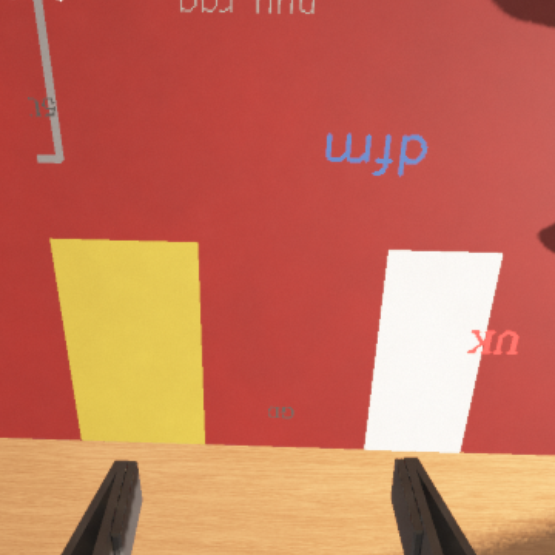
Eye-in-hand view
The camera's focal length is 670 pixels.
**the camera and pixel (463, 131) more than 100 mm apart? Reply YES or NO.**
YES

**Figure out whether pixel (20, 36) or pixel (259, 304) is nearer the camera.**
Pixel (20, 36) is closest.

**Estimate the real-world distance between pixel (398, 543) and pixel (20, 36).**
Estimated: 1199 mm.

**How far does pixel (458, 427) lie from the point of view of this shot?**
It's roughly 302 mm from the lens.

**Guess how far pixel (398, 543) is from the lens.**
Estimated at 1228 mm.

